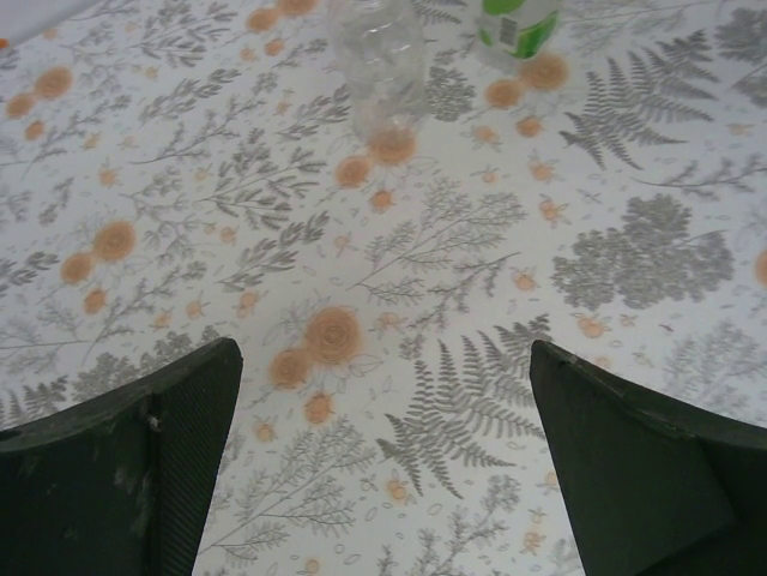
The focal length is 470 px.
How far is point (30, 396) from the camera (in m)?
0.39
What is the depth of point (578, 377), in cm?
10.9
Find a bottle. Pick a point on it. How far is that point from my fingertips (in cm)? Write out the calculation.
Where the fingertips would meet: pixel (382, 348), depth ≈ 14.9 cm
Bottle: pixel (376, 35), depth ≈ 44.2 cm
Ahead = object depth - fingertip depth = 44.2 - 14.9 = 29.3 cm
Right of the fingertips ≈ -0.3 cm
Down from the fingertips ≈ -25.9 cm
Distance = √(ahead² + right² + down²) = √(29.3² + (-0.3)² + (-25.9)²) = 39.1 cm
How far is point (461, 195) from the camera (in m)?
0.39
